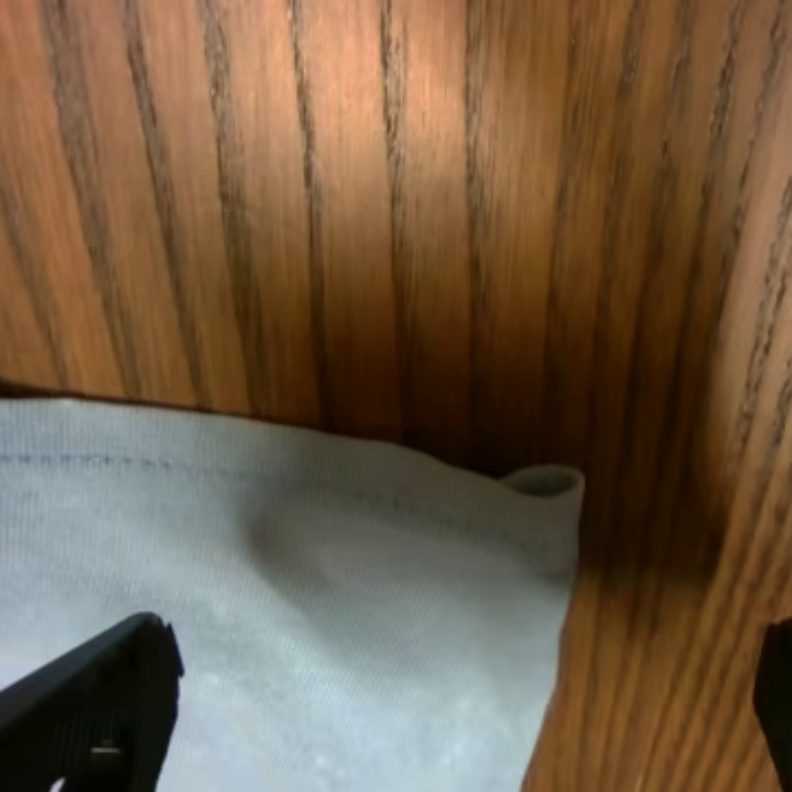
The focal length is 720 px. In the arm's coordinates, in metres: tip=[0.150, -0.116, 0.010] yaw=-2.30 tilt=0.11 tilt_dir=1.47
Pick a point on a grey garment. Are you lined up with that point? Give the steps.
Grey garment: pixel (353, 570)
Where the gripper would land: (478, 553)
Error right in the image ≈ -0.020 m
Error up in the image ≈ -0.006 m
Image right, in the arm's axes = (cos(yaw), sin(yaw)) = (cos(-2.30), sin(-2.30)) = (-0.666, -0.746)
Image up, in the arm's axes = (-sin(yaw), cos(yaw)) = (0.746, -0.666)
Move = error right × image right + error up × image up = -0.020 × (-0.666, -0.746) + (-0.006) × (0.746, -0.666) = (0.009, 0.019) m
Goal = tip + move = (0.150, -0.116) + (0.009, 0.019) = (0.159, -0.097) m
Length of the move = √(0.009² + 0.019²) = 0.021 m
Lined up (within 0.02 m)? 0.021 ≥ 0.02, so no
